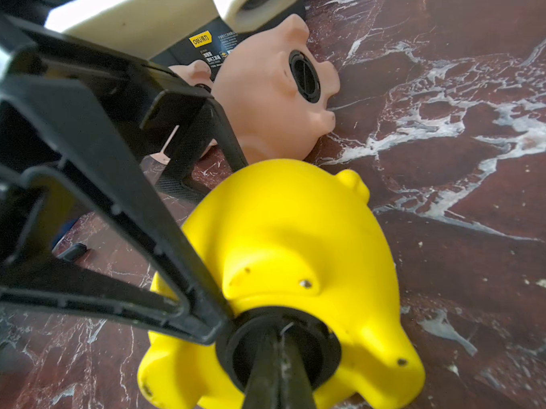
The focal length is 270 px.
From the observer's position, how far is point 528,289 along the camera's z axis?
136mm

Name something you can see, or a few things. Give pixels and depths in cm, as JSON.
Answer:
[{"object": "pink piggy bank", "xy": [273, 121], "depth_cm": 20.4}, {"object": "black round plug", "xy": [318, 343], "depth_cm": 8.9}]

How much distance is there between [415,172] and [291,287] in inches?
6.15

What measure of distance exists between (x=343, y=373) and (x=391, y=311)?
0.027m

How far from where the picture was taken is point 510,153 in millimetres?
172

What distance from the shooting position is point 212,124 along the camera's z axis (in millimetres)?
168

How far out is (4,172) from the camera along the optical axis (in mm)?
64

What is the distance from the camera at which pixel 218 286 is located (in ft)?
0.297

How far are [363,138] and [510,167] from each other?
0.105m

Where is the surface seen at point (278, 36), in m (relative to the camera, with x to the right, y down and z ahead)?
(0.005, -0.126, 0.211)

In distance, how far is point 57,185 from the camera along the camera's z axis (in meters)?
0.074

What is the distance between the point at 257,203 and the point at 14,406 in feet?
1.233

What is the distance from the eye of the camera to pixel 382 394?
0.095 metres

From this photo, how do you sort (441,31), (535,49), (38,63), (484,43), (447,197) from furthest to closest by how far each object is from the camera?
(441,31) → (484,43) → (535,49) → (447,197) → (38,63)

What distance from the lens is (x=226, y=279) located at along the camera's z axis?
0.091 meters

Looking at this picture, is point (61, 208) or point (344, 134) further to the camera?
point (344, 134)

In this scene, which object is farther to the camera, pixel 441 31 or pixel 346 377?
pixel 441 31

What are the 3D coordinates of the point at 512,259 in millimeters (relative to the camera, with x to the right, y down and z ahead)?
(129, 27, 145)
